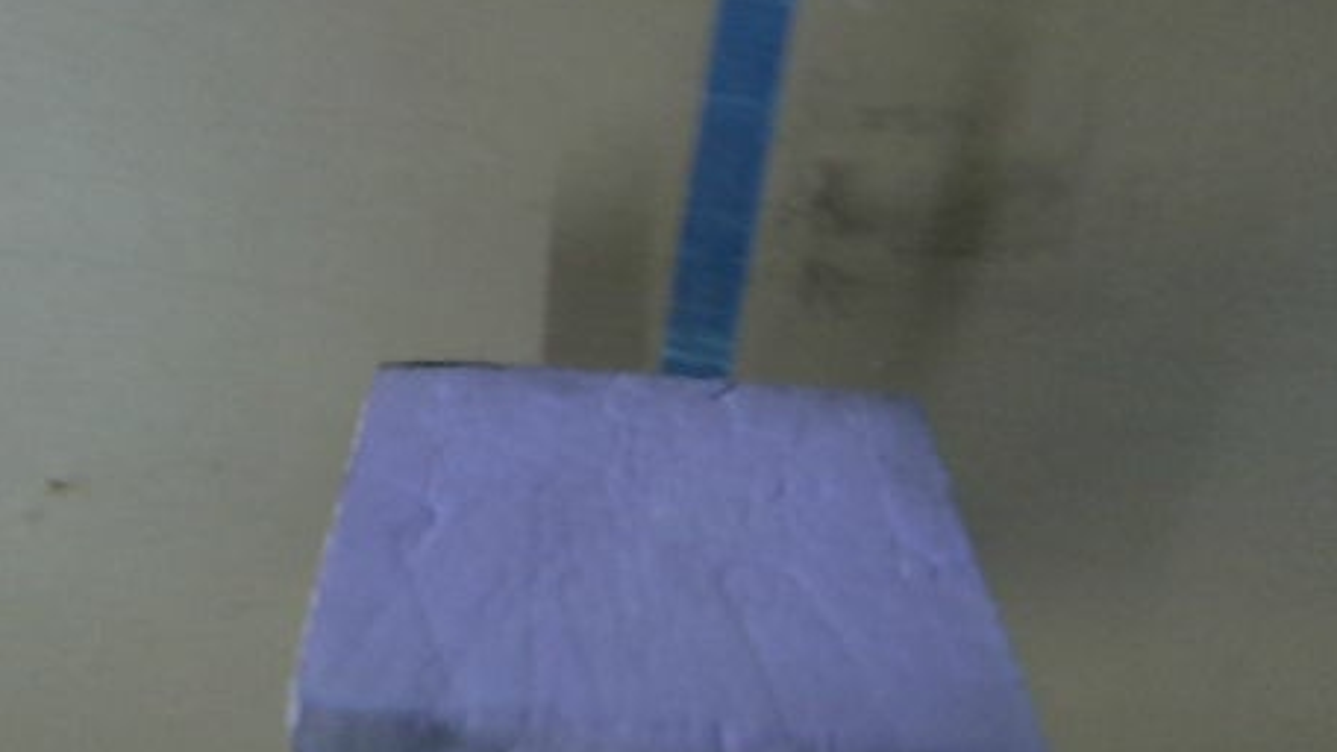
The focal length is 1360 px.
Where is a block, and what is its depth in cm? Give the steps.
Location: (662, 697)
Edges: (292, 693), (1026, 693)
Size in the image = 1026 - 292 = 734 px
Real size ~ 6.7 cm
Depth = focal length * real size / size in the image = 1360 * 6.7 / 734 = 12.4 cm
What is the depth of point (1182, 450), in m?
0.192
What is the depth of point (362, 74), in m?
0.179
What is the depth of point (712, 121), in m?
0.178
